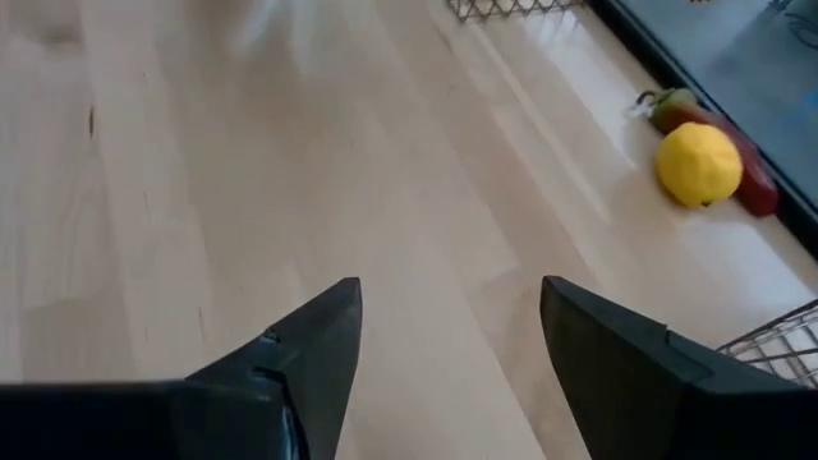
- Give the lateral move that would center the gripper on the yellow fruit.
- Right 0.202 meters.
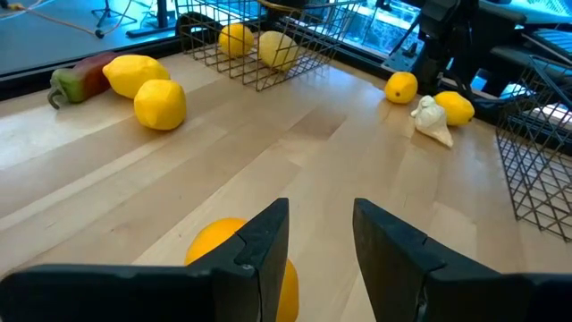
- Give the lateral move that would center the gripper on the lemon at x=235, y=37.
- Left 0.098 meters.
